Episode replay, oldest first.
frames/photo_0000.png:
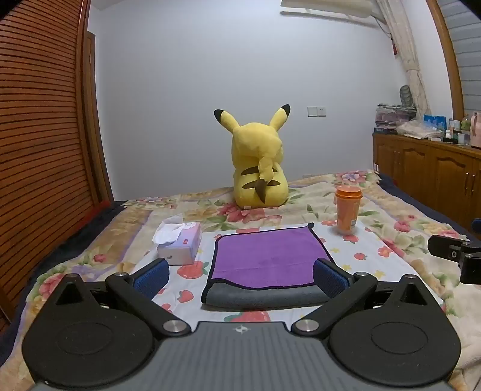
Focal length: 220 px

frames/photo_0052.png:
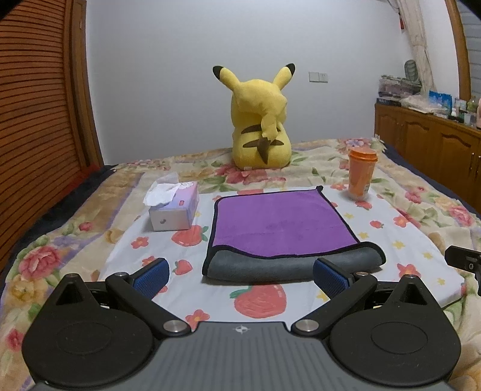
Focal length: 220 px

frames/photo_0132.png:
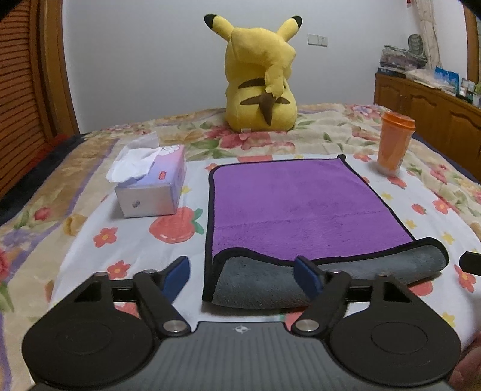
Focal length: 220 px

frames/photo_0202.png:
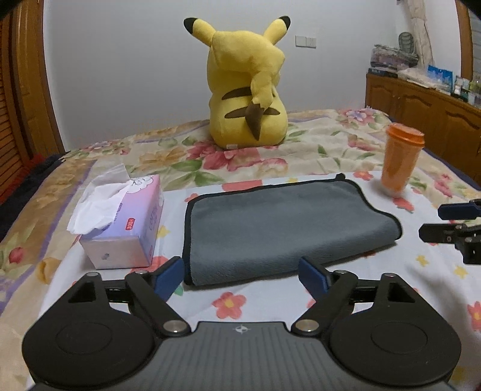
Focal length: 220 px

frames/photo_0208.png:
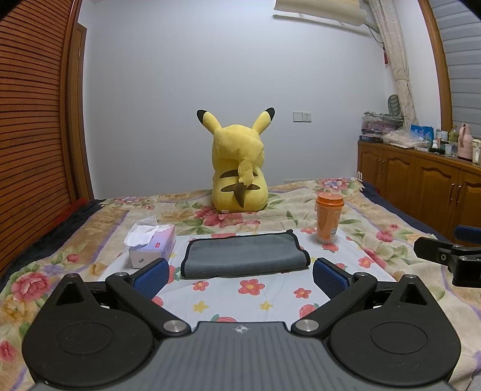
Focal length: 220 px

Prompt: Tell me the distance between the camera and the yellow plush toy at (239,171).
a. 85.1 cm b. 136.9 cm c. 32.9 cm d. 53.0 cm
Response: a

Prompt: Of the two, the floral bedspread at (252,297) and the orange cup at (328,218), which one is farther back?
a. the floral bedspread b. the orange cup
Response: b

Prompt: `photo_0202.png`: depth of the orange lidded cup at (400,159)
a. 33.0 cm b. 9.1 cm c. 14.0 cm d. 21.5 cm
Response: a

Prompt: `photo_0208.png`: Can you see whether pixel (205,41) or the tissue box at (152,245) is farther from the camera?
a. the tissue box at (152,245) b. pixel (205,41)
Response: b

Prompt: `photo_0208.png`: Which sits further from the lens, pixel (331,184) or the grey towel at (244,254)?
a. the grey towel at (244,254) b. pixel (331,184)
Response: b

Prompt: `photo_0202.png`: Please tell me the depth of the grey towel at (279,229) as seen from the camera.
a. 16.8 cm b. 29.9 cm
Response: b

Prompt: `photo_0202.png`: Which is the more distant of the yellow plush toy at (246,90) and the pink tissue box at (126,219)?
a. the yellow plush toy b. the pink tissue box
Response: a

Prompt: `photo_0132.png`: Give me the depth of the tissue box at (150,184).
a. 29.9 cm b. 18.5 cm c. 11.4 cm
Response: a

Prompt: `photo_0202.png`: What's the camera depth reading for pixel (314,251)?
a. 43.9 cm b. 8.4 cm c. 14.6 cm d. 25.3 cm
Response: d

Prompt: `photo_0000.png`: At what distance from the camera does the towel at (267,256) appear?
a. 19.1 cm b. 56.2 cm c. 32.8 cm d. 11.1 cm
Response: b

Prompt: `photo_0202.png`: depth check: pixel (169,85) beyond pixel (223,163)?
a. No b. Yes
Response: b

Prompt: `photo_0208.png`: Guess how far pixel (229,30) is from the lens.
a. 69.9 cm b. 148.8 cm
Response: b

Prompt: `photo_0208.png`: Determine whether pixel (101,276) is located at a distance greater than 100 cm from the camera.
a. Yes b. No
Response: b

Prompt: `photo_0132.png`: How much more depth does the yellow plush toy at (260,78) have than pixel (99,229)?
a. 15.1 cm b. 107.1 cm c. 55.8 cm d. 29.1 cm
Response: d

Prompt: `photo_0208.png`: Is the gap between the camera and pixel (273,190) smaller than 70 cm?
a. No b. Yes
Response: a

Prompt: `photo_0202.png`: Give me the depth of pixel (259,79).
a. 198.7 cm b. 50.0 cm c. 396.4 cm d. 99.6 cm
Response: b

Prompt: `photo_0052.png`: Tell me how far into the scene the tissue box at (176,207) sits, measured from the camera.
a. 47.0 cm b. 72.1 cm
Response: a

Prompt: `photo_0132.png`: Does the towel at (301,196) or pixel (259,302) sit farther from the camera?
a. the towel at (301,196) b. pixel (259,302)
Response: a

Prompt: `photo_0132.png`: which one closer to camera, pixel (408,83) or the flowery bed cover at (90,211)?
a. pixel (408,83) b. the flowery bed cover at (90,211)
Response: b

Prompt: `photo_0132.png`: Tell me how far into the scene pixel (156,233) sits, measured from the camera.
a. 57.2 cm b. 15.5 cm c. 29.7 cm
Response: c

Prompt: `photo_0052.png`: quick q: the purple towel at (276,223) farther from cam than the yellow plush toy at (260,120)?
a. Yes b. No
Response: b

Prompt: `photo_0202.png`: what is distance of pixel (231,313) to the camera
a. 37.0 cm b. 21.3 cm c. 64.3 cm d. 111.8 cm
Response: b

